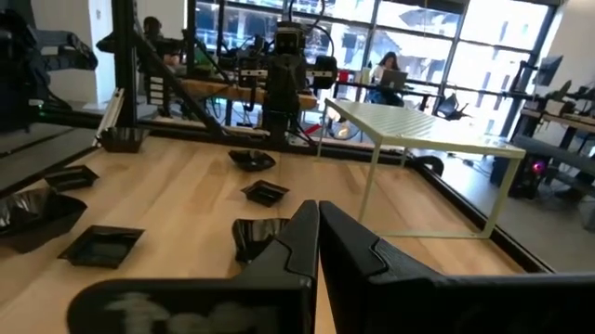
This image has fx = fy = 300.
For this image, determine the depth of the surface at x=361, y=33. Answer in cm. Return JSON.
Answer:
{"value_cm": 392.8}
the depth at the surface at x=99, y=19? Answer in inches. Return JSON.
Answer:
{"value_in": 135.6}
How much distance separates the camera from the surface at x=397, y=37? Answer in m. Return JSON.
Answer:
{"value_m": 3.926}
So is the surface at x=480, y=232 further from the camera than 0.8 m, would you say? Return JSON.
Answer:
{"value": false}
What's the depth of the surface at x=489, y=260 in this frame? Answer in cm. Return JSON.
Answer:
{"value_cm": 42.8}
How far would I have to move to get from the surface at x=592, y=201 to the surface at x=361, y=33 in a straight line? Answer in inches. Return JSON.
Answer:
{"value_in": 123.2}
